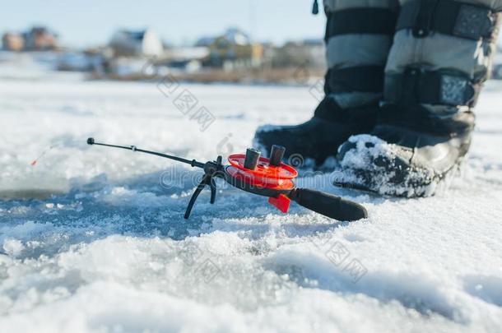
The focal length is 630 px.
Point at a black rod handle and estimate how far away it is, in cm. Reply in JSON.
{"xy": [329, 205], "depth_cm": 77.5}
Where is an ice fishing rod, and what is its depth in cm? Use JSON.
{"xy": [262, 182], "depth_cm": 75.5}
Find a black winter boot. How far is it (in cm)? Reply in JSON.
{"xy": [406, 152], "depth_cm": 93.1}
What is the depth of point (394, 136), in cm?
97.8
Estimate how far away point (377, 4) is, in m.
1.126
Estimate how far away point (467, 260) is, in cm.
70.0
